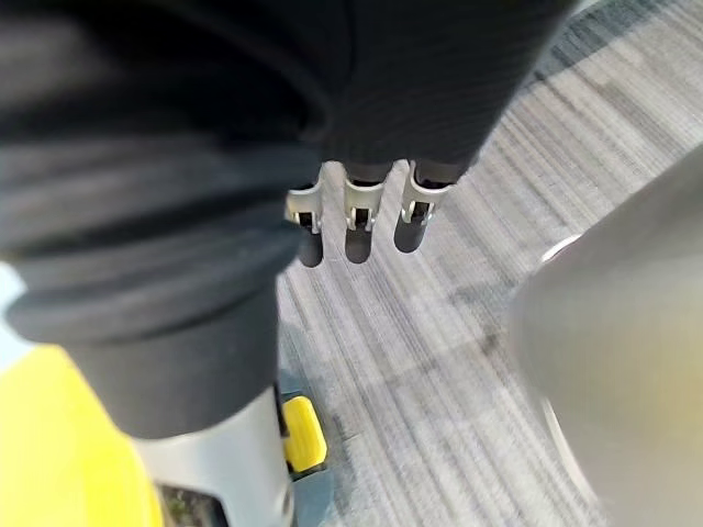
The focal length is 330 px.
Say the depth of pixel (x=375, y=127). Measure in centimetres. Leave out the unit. 7.1
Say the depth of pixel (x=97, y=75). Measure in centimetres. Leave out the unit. 3.9
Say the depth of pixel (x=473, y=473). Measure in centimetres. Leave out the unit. 51.6
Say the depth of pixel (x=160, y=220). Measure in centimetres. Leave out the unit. 4.8
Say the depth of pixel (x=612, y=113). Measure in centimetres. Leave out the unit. 56.1
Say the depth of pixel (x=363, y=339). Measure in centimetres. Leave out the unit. 63.7
